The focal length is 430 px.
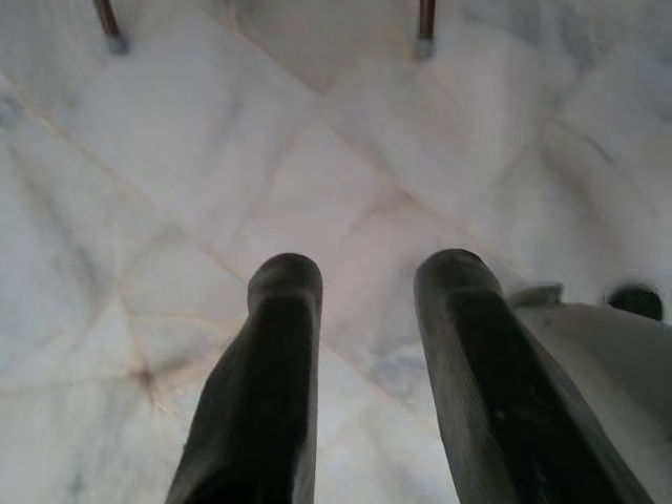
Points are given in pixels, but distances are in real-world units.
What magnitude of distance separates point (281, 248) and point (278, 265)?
20.58 inches

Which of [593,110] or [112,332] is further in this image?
[112,332]

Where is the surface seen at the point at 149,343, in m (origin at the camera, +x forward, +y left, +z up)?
(0.631, 0.277, -0.139)

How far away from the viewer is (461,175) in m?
0.580

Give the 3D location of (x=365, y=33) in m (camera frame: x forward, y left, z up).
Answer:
(0.594, -0.040, 0.302)

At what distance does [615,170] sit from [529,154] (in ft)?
0.366

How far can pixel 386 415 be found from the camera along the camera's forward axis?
23.30 inches

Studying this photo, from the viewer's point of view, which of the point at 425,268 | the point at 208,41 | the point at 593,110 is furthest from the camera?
the point at 208,41

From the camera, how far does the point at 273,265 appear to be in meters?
0.092

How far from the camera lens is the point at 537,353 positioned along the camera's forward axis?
64mm

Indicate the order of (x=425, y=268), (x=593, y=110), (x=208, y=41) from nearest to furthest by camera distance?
(x=425, y=268) < (x=593, y=110) < (x=208, y=41)

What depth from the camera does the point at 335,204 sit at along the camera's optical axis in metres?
0.600

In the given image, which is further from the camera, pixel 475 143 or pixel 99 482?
pixel 99 482

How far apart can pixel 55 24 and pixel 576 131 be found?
2.521ft

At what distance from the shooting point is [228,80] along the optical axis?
2.019 ft

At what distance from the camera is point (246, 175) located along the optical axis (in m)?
0.614

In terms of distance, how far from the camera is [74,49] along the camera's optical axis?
2.102ft

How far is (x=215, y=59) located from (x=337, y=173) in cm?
24.5

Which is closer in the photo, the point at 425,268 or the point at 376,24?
the point at 425,268

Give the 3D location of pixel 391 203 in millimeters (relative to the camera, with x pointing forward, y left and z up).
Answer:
(591, -74, 65)

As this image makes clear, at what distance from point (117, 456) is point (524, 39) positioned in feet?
2.734

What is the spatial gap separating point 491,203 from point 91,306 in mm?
599

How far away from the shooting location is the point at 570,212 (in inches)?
22.19
